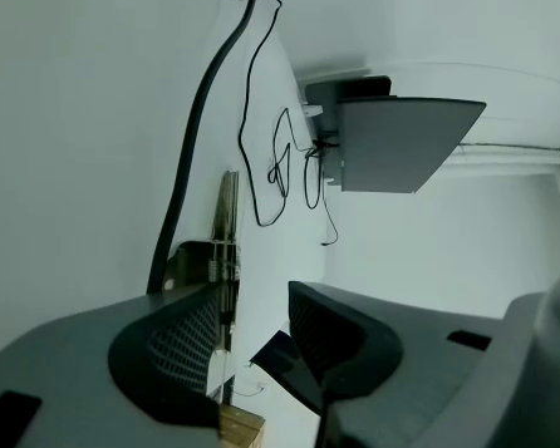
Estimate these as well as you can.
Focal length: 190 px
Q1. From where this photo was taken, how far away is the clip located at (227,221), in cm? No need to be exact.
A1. Depth: 16 cm.

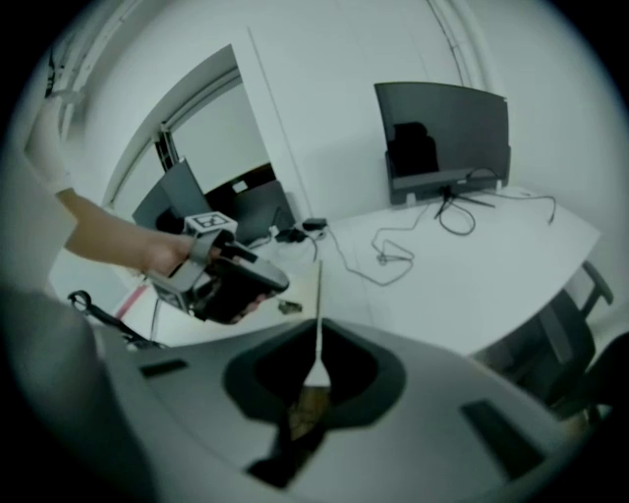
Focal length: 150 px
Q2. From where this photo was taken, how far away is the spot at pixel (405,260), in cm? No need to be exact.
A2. Depth: 34 cm.

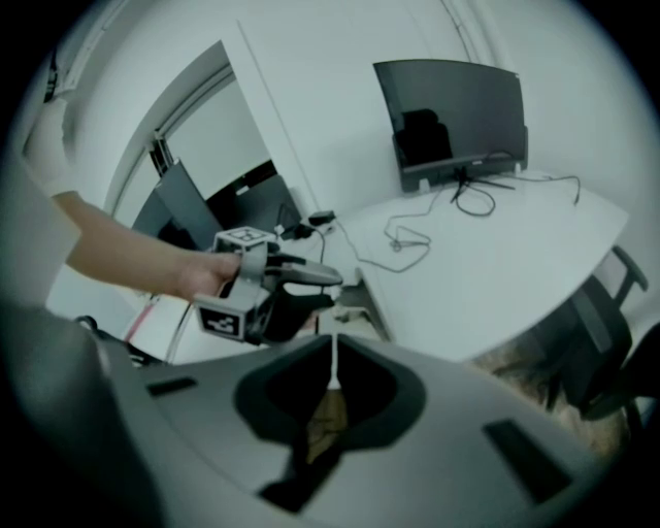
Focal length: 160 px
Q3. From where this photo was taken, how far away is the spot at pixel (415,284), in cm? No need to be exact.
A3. Depth: 26 cm.

